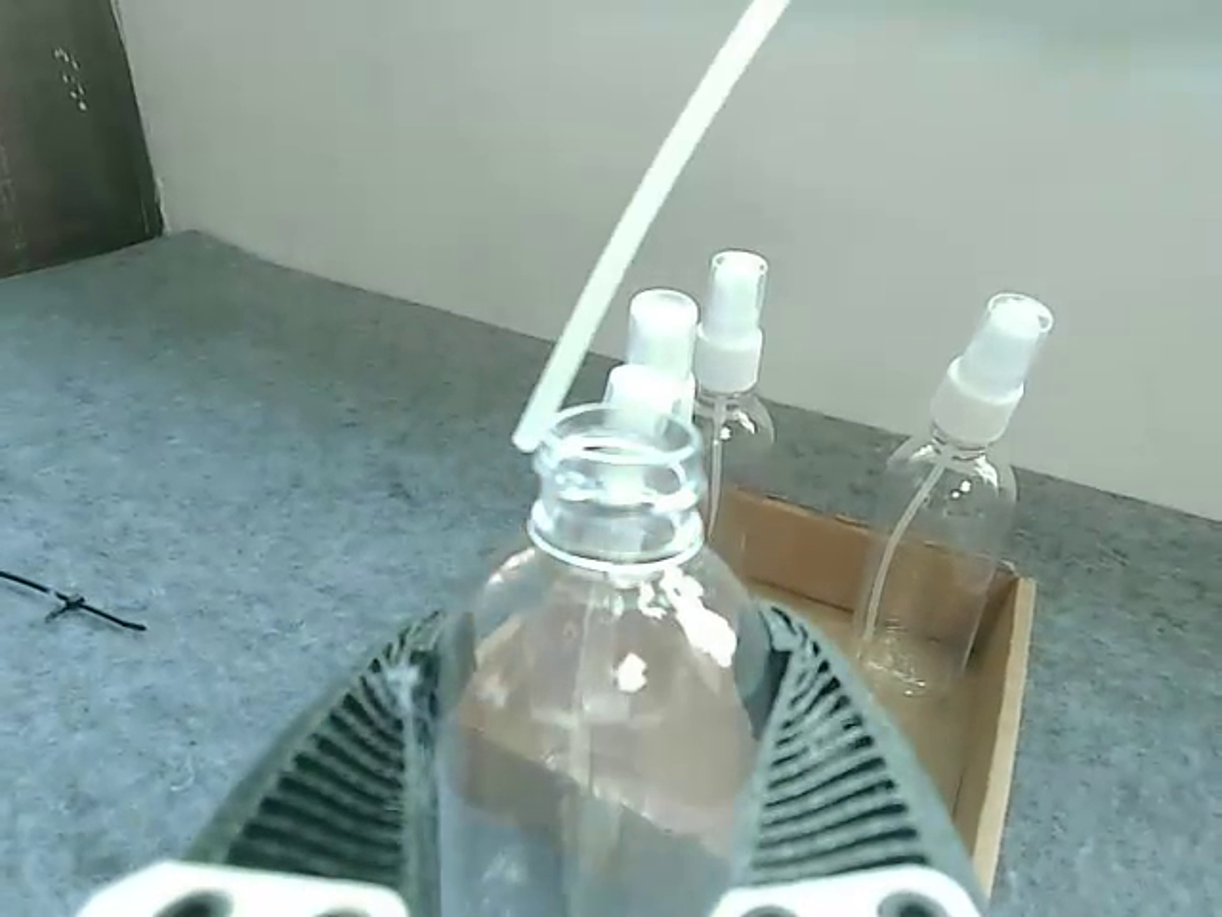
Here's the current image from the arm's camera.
**Question:** Which horizontal direction should the bottle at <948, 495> be moved so that it is in the centre of the image, not off to one side?
**Answer:** Left

**Question:** Is the white spray top fitted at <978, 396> more than 8 mm in width? (Y/N)
**Answer:** Y

**Question:** Image-space vertical direction needed to move the box at <804, 562> onto the white spray top fitted: up or down?
**Answer:** Up

**Question:** What 3D move in camera directions (left/right, up/down, forward/back) takes the bottle at <948, 495> to the position of the box at <804, 562>?
**Answer:** 31 mm left, 30 mm down and 71 mm forward

